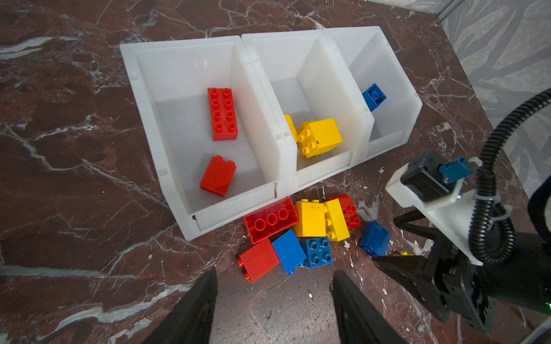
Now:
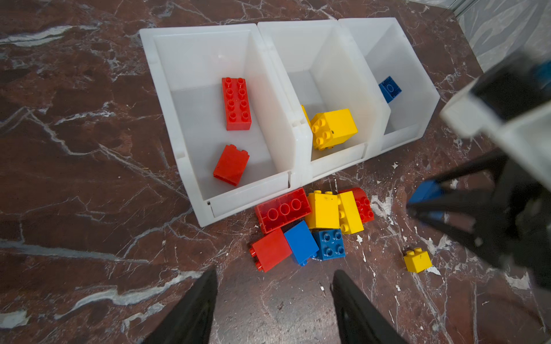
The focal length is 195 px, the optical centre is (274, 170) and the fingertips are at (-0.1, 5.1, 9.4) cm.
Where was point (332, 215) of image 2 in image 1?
[319, 224]
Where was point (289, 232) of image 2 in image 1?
[277, 241]
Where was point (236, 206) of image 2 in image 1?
[222, 219]
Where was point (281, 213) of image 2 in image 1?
[268, 223]
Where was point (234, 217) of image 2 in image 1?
[221, 228]
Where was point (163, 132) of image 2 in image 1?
[148, 145]
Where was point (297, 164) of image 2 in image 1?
[282, 175]
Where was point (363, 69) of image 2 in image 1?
[347, 79]
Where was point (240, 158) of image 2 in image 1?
[226, 170]
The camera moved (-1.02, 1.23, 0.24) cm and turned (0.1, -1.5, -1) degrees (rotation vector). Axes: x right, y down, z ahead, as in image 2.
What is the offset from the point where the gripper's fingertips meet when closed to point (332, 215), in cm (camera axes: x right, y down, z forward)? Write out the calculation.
In image 1: (319, 224)
Lens distortion: small, but non-square pixels can throw off triangulation
Depth ≈ 23.8 cm
Right of the camera ≈ 7.1 cm
Down from the camera ≈ 5.2 cm
From the fingertips = (right, down, depth) − fingertips = (7.1, 5.2, 23.8) − (-0.1, 5.1, 9.4) = (7.2, 0.1, 14.4) cm
Between the fingers? no
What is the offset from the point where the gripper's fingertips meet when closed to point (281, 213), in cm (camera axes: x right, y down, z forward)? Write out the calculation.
In image 1: (268, 223)
Lens distortion: small
Without the rotation = (268, 223) rotated by (-0.1, 1.5, 1) degrees = (272, 223)
Disparity in y = 223 − 213 = 10 px
Pixels from centre = 223 − 170 = 53 px
Depth = (focal length × move down − pixels from centre × move ahead) ÷ disparity = (195 × 1.23 − 53 × 0.24) ÷ 10 = (239.85 − 12.72) ÷ 10 = 227.13 ÷ 10 = 22.7 cm
Right of the camera ≈ 0.7 cm
Down from the camera ≈ 4.6 cm
From the fingertips = (right, down, depth) − fingertips = (0.7, 4.6, 22.7) − (-0.1, 5.1, 9.4) = (0.8, -0.5, 13.3) cm
Between the fingers? no
